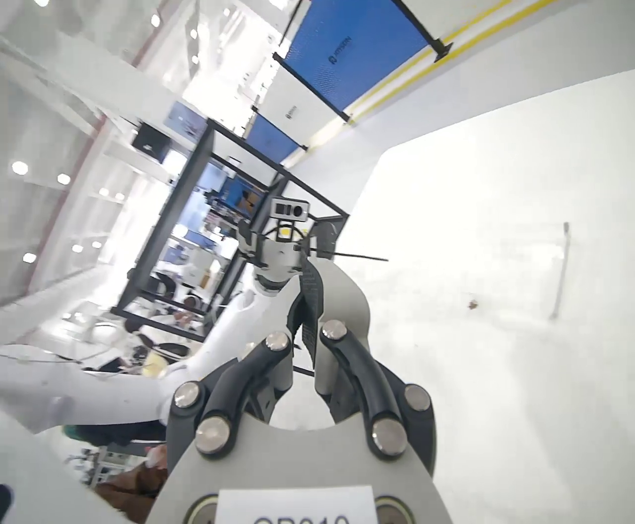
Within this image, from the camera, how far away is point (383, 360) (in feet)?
1.271

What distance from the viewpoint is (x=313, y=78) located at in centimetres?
304.0

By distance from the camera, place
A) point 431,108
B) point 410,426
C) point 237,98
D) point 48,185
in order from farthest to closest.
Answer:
point 237,98, point 48,185, point 431,108, point 410,426

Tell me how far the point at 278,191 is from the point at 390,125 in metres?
1.976

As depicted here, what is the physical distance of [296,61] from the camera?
290.6cm

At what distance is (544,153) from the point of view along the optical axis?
30.6 centimetres

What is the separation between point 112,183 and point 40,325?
8.234 feet

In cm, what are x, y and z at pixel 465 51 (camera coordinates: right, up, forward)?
(136.3, 179.9, 184.6)

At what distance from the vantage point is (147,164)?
3.644 meters

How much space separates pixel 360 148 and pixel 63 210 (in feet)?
14.107

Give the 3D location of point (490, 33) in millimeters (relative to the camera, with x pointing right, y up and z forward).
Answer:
(1455, 1799, 1645)

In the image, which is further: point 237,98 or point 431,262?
point 237,98

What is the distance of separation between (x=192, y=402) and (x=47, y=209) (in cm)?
504.4

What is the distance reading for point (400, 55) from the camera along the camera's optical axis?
2311 millimetres

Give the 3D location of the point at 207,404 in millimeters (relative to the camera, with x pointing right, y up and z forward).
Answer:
(-27, -39, 66)

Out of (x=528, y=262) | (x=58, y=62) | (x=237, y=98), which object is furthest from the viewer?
(x=237, y=98)

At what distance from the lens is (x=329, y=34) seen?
96.87 inches

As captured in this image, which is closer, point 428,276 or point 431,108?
point 428,276

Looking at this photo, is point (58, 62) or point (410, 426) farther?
point (58, 62)

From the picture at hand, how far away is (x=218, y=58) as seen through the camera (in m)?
4.196

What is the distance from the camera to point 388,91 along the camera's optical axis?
103.73 inches

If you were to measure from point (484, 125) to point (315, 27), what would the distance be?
10.081ft

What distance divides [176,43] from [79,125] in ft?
7.334
